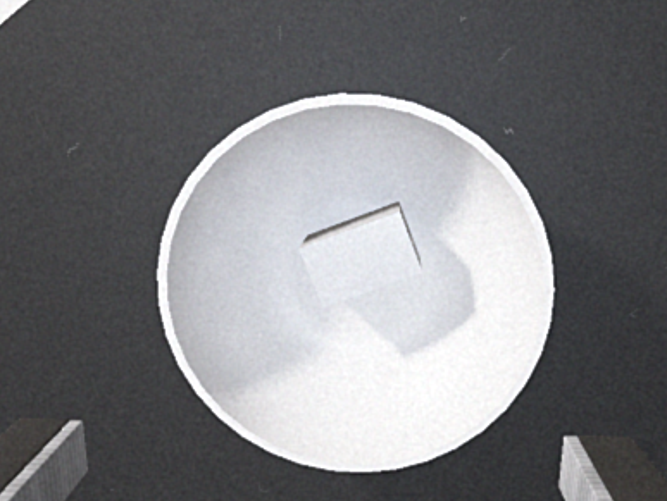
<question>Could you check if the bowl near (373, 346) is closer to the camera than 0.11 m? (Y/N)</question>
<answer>N</answer>
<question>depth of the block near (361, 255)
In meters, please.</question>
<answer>0.225 m</answer>
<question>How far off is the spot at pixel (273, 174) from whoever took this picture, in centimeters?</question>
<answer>23.3 cm</answer>
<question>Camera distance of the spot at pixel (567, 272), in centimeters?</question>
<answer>24.6 cm</answer>
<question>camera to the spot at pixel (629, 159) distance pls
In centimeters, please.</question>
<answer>23.3 cm</answer>
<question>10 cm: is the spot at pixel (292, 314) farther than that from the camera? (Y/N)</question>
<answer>Y</answer>
